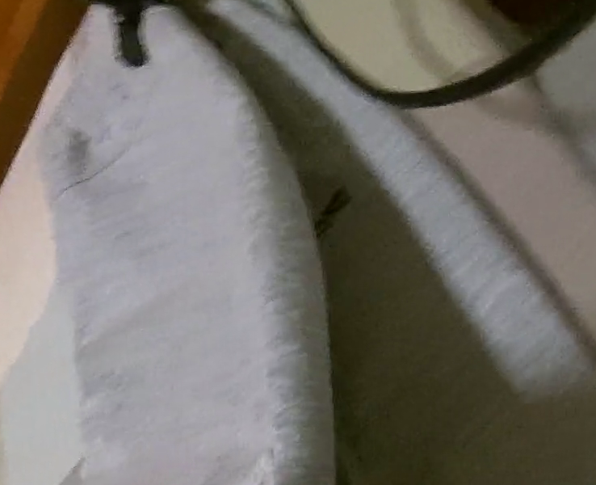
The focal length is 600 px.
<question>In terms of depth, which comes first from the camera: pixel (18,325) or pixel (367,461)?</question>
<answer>pixel (367,461)</answer>
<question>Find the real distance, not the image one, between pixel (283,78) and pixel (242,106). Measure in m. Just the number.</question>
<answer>0.057</answer>
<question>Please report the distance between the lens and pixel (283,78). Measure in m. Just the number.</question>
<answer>0.269</answer>
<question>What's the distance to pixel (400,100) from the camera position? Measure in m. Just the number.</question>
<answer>0.214</answer>
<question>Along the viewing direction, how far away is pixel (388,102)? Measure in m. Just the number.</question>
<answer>0.220</answer>
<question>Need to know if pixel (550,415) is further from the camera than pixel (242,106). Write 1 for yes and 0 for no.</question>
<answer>0</answer>
